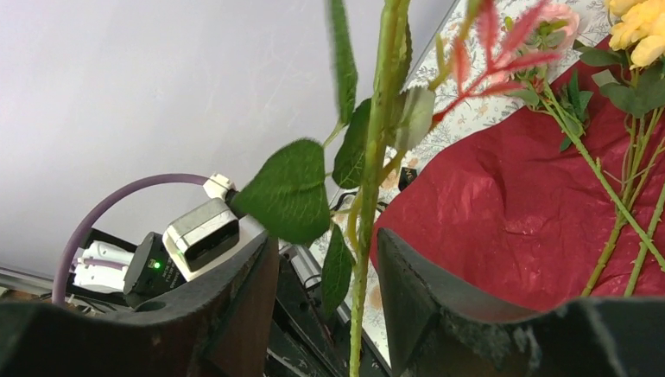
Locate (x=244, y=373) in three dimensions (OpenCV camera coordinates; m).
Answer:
(-0.021, 0.043, 0.086)

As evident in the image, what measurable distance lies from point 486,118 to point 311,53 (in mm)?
395

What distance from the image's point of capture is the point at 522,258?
0.434m

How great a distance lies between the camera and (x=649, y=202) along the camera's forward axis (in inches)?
14.11

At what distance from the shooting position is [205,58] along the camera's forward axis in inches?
28.19

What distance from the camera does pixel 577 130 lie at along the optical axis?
431 mm

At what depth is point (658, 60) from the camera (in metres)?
0.368

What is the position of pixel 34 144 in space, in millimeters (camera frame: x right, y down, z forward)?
(-535, -78, 657)

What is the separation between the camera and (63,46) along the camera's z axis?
2.051 feet

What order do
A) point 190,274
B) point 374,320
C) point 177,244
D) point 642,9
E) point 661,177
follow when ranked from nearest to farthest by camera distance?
point 177,244 → point 190,274 → point 661,177 → point 642,9 → point 374,320

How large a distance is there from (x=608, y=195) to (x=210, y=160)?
680 millimetres

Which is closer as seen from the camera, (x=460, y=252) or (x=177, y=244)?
(x=177, y=244)

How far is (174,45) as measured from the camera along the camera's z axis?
688 millimetres

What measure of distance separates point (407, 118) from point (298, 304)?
19.2cm

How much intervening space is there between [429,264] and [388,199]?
581 mm

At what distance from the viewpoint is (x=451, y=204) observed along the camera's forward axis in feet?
1.747

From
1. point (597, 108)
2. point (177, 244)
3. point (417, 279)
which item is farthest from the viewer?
point (597, 108)

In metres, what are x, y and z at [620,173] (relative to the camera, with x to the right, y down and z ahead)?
(0.300, -0.016, 0.388)

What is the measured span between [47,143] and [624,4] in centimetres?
89.3

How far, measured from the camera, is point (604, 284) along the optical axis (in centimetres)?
36.1

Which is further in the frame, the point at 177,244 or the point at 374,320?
the point at 374,320

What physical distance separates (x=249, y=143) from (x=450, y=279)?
75.4 cm

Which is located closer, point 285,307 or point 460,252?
point 285,307
